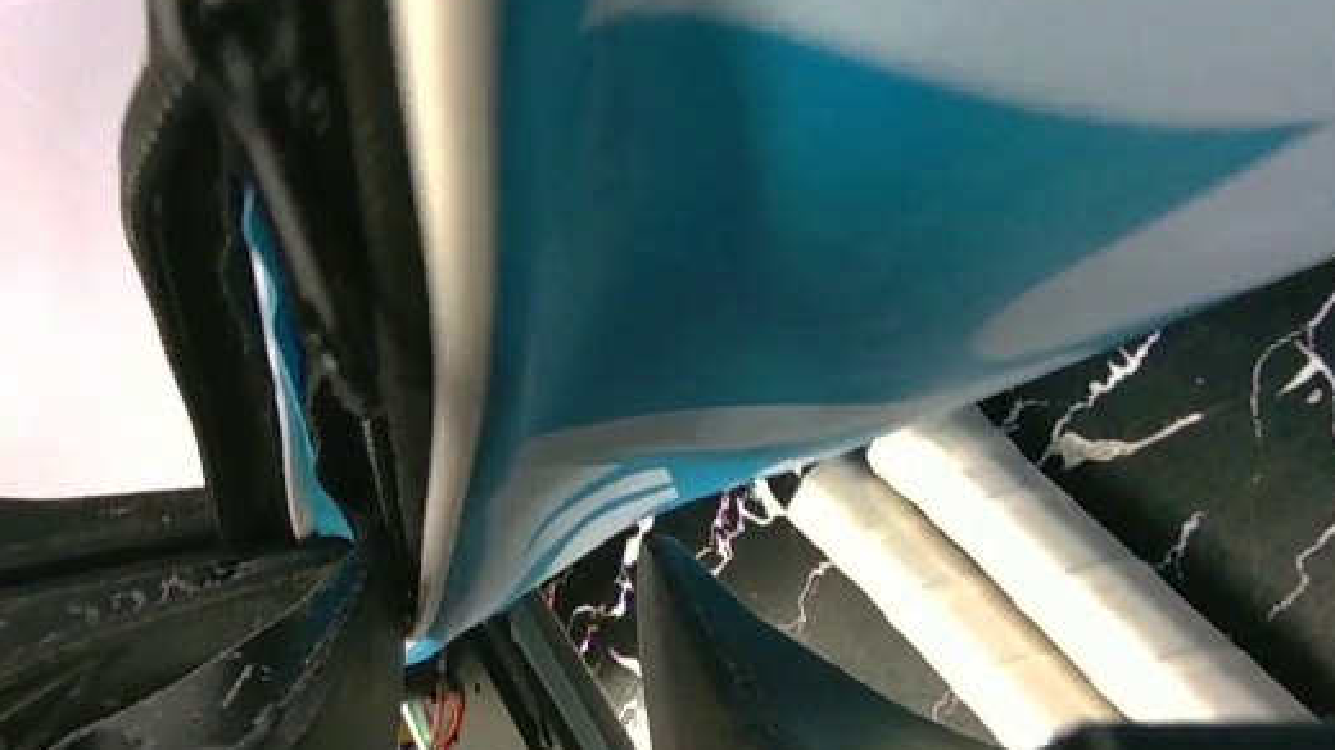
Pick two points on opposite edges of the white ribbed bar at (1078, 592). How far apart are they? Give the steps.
Physical span ≈ 2.6 cm
Edge pixels: (1044, 631), (1121, 545)
Span in pixels = sqrt((1121 - 1044)^2 + (631 - 545)^2) = 115 px
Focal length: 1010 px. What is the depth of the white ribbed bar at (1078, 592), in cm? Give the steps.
Depth = focal length * physical span / span in pixels = 1010 * 2.6 / 115 = 22.8 cm
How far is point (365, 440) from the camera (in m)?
0.114
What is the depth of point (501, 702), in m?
0.470
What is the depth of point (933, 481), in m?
0.250
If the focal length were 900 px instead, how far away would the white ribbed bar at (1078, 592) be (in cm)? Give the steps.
Depth = focal length * physical span / span in pixels = 900 * 2.6 / 115 = 20.3 cm
